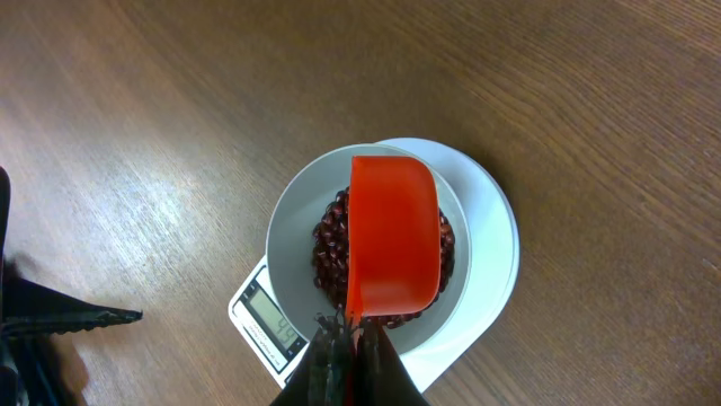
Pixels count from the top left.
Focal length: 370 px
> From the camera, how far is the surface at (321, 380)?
6.1 cm
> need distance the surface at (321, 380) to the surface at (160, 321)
35.5 cm
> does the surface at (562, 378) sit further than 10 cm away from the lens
yes
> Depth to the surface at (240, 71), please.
36.1 cm
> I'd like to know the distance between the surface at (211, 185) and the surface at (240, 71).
11.6 cm
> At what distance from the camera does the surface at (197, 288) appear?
34.2 cm
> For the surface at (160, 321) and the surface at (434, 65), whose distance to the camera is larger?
the surface at (160, 321)
